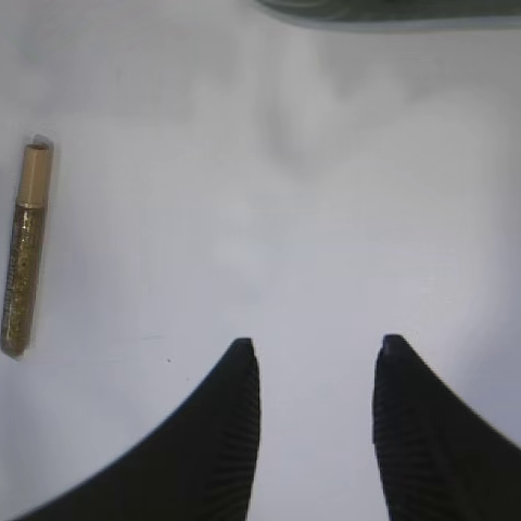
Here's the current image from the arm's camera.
Query: Would you say the gold glitter glue tube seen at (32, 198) is left or right of the gripper?
Result: Left.
Query: Is the gold glitter glue tube still farther away than 300 mm along the line the tool tip is pointing?
Result: No.
